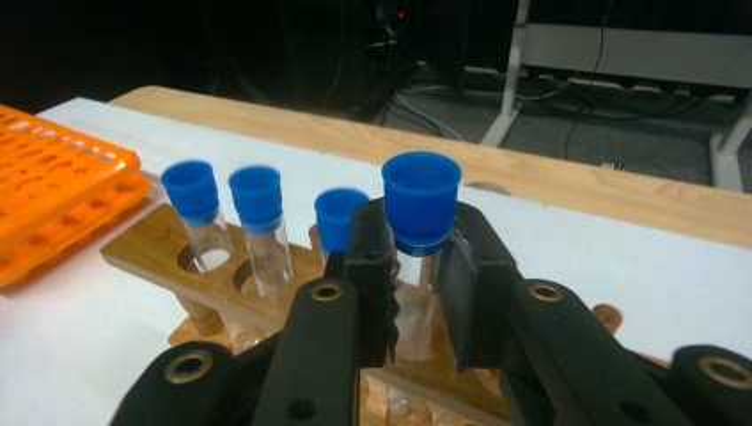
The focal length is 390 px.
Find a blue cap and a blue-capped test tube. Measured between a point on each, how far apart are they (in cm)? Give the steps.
Blue cap: at (421, 174), depth ≈ 7.1 cm
Blue-capped test tube: at (254, 181), depth ≈ 12.3 cm
Offset across the image ≈ 4.7 cm
Depth offset = 12.3 - 7.1 = 5.2 cm
Distance = sqrt(offset across the image^2 + depth offset^2) = sqrt(4.7^2 + 5.2^2) = 7.0 cm
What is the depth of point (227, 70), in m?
1.489
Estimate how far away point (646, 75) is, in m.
1.348
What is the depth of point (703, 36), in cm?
119.4
